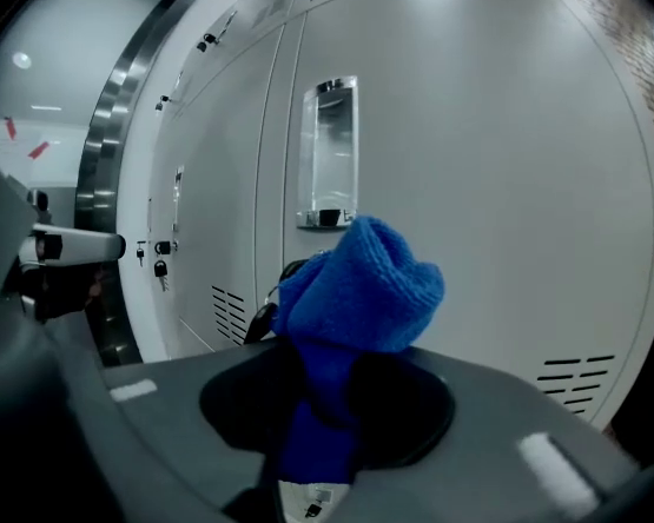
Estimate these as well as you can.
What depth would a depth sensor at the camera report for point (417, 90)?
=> 67 millimetres
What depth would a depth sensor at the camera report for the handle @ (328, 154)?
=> 100 millimetres
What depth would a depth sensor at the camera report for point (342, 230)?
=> 102 millimetres
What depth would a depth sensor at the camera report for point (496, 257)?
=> 64 millimetres
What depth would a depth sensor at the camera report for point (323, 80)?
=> 93 millimetres
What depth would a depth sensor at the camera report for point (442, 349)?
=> 82 millimetres
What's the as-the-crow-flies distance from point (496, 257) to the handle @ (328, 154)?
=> 109 millimetres
